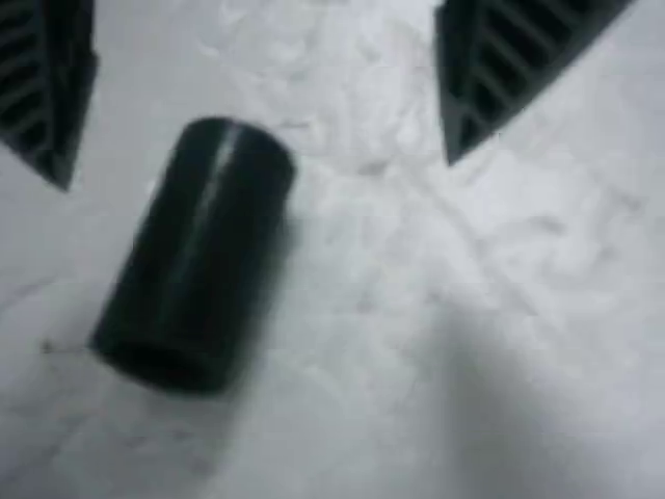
Q1. Tell me how far into the scene point (24, 55) sits, measured from the camera.
(A) 2.5 cm
(B) 1.3 cm
(C) 4.8 cm
(D) 9.1 cm
A1. (D) 9.1 cm

